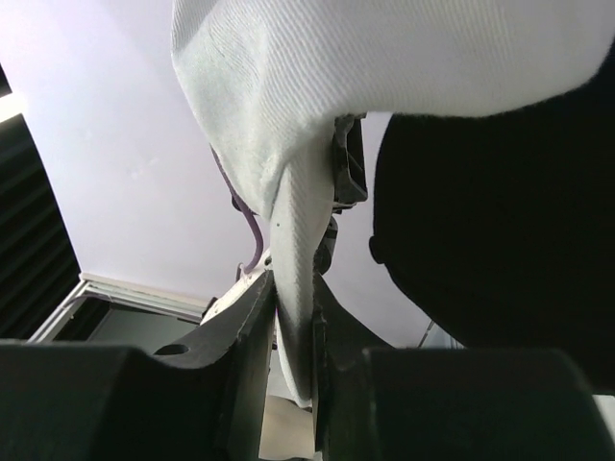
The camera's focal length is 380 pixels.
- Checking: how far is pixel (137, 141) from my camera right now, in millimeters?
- I'd say 746 millimeters.
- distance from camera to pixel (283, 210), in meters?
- That's 0.110 meters.
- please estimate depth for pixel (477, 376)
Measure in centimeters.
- Depth: 3.3 centimeters.
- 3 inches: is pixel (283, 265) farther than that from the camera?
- yes
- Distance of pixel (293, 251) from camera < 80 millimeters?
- no
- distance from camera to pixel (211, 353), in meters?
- Estimated at 0.069 meters.
